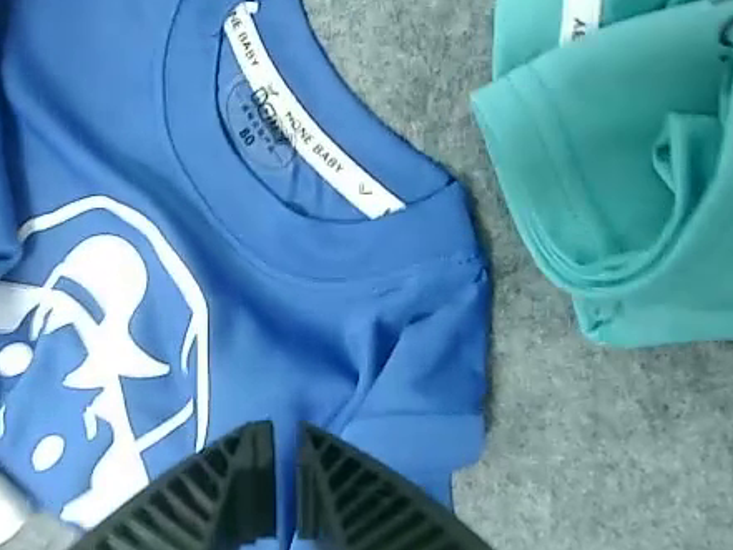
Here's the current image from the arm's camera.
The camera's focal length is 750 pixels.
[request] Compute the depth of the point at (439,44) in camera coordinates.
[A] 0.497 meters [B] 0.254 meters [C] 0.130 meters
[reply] [B]
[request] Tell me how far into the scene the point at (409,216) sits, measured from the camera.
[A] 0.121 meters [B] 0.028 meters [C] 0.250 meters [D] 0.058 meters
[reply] [C]
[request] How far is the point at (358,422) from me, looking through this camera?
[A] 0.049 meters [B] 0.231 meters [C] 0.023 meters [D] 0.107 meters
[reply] [B]
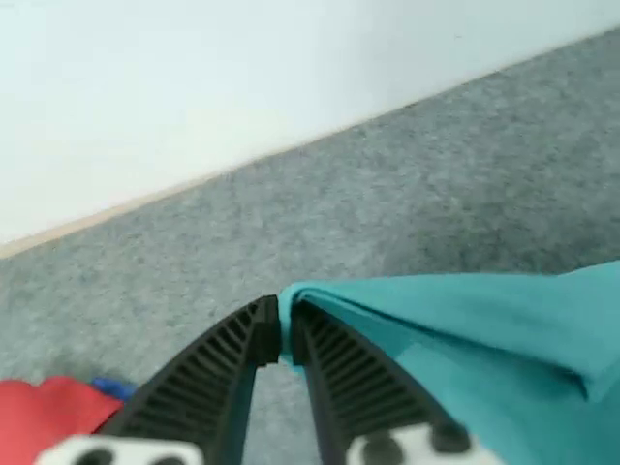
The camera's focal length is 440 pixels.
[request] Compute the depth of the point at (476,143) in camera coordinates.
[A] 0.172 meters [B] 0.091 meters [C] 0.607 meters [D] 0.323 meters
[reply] [D]
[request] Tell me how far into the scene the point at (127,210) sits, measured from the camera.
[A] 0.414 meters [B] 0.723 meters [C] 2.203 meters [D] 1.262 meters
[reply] [A]
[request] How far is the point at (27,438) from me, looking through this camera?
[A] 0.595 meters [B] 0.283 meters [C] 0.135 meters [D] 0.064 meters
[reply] [B]
